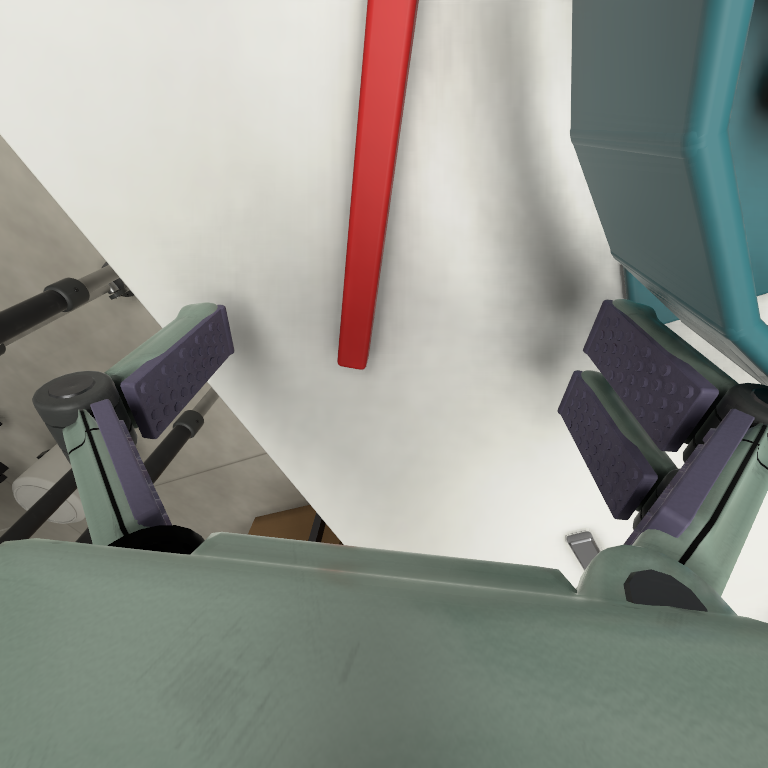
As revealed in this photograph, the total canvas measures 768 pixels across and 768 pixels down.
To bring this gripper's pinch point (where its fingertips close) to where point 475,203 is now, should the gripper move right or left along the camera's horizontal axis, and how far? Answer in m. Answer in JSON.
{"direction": "right", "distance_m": 0.024}

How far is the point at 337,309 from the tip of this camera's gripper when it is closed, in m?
0.036

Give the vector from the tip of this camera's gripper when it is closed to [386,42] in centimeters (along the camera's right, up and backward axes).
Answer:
(-0.5, 7.2, 3.6)

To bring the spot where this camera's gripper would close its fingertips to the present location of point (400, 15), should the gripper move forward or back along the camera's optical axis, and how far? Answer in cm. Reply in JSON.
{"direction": "back", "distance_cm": 3.9}

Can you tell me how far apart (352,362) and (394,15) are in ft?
0.332

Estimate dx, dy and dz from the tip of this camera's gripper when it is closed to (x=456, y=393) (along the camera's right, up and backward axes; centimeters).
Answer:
(2.7, -1.8, -3.8)

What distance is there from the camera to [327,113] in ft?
0.371

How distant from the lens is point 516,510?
0.210 meters

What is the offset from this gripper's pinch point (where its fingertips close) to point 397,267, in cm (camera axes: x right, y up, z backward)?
(-0.1, 2.9, -0.8)

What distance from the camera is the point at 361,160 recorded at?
0.109 meters

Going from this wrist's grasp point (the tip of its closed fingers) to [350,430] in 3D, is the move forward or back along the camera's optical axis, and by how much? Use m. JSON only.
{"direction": "forward", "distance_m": 0.057}

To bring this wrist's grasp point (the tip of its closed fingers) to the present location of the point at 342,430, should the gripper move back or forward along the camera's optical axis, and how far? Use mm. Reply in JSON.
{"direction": "forward", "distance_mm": 57}

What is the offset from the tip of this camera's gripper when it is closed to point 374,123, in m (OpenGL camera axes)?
(-0.009, 0.058, 0.026)

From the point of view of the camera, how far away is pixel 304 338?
159 mm

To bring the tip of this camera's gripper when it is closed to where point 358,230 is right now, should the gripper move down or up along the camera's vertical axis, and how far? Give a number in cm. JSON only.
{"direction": "up", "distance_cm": 3.5}

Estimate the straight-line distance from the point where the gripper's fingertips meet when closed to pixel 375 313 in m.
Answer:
0.026

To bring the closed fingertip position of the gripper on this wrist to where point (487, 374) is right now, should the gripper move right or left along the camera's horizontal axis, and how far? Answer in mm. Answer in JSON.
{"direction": "right", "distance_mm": 38}

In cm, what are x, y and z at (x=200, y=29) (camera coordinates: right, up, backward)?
(-5.2, 10.0, -10.5)
